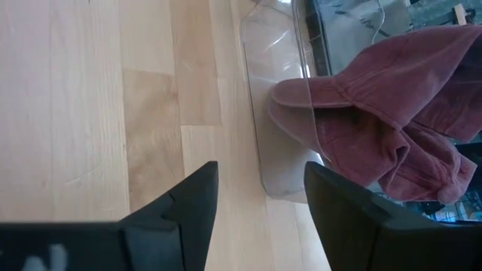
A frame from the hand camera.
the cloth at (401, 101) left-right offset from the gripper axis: right 94 millimetres
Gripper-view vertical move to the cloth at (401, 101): up
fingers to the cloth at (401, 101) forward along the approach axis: 60 millimetres
